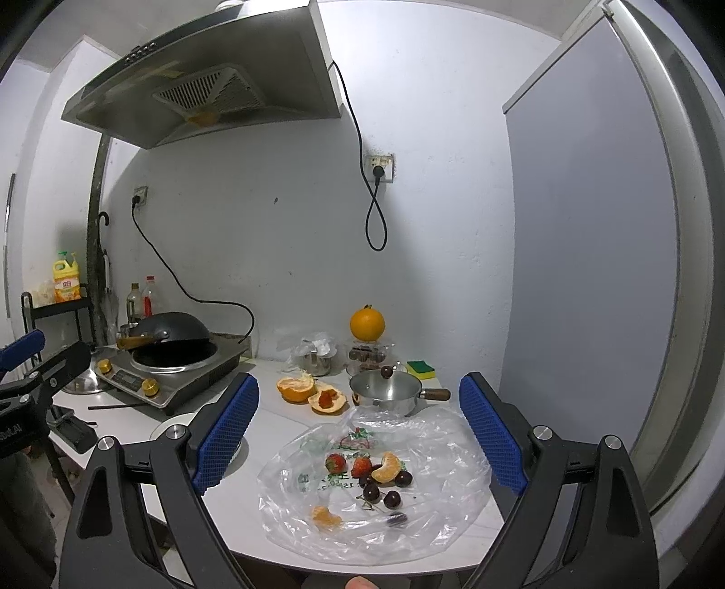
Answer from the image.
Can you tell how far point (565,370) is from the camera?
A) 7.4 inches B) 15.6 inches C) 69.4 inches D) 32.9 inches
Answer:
B
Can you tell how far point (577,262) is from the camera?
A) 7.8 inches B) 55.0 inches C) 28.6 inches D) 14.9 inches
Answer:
D
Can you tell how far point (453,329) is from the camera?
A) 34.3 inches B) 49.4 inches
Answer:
A
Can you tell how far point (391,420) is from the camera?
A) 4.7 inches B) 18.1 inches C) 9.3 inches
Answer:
B
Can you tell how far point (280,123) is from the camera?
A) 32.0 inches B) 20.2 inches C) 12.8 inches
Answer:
A
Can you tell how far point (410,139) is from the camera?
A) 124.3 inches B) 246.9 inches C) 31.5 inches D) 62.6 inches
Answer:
C
